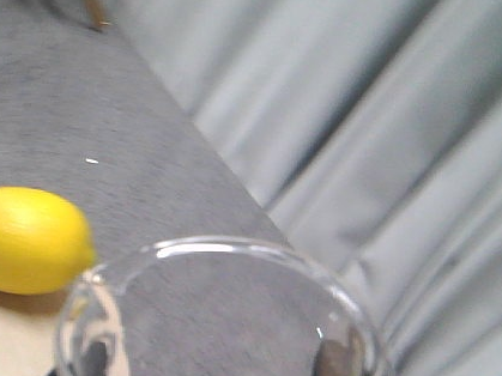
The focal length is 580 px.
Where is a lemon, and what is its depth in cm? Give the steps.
Position in the image: (19, 240)
Endpoints: (20, 187), (20, 293)
Size in the image = 293 − 187 = 106 px
Actual size ≈ 6.5 cm
Distance = focal length × actual size / size in the image = 580 × 6.5 / 106 = 35.6 cm
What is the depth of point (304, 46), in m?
0.668
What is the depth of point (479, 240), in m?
0.523
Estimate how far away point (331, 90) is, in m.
0.645
